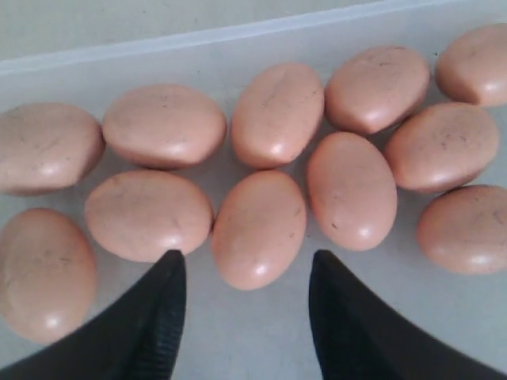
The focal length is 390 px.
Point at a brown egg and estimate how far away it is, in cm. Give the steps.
Pixel: (259, 229)
Opposite edges: (239, 289), (278, 172)
Size in pixels = sqrt((278 - 239)**2 + (289 - 172)**2) = 123 px
True size ~ 5.5 cm
Distance = focal length * true size / size in pixels = 390 * 5.5 / 123 = 17.4 cm
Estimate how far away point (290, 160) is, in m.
0.18
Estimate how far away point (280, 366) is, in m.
0.20
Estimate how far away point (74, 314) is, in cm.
16.0
